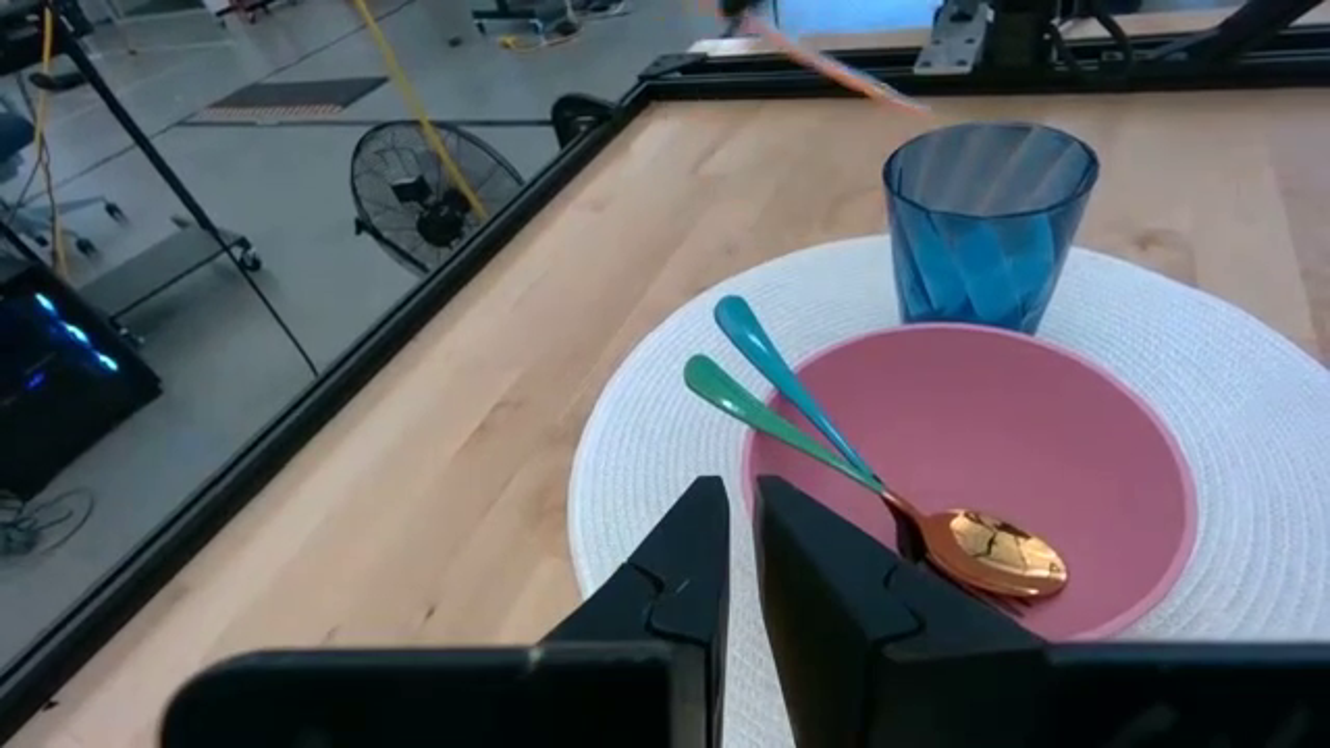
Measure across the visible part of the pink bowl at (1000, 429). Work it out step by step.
Actual span ≈ 13.7 cm
Opposite edges: (904, 327), (1162, 596)
Span in pixels = √((1162 - 904)² + (596 - 327)²) = 373 px
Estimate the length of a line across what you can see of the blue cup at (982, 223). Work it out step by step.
Actual span ≈ 7.5 cm
Opposite edges: (890, 215), (1072, 231)
Span in pixels = √((1072 - 890)² + (231 - 215)²) = 183 px
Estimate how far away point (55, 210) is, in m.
3.14
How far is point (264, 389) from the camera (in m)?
2.13
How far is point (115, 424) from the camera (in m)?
2.19
